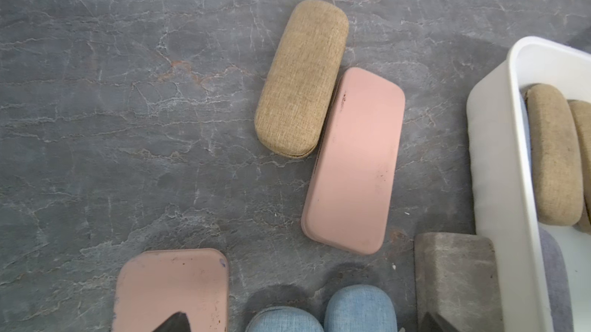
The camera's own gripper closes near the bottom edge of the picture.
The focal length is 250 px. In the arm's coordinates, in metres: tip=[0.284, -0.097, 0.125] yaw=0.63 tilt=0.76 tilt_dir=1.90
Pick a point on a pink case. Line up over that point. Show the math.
Pink case: at (347, 205)
Where the gripper would land: (268, 282)
Error right in the picture ≈ 0.061 m
Error up in the picture ≈ 0.058 m
Picture right, in the arm's axes = (cos(yaw), sin(yaw)) = (cos(0.63), sin(0.63)) = (0.808, 0.589)
Picture up, in the arm's axes = (-sin(yaw), cos(yaw)) = (-0.589, 0.808)
Move = error right * picture right + error up * picture up = 0.061 * (0.808, 0.589) + 0.058 * (-0.589, 0.808) = (0.015, 0.083) m
New position = tip + move = (0.284, -0.097) + (0.015, 0.083) = (0.299, -0.014) m
Distance to move = sqrt(0.015^2 + 0.083^2) = 0.084 m
Already lined up (within 0.02 m)? 0.084 >= 0.02, so no
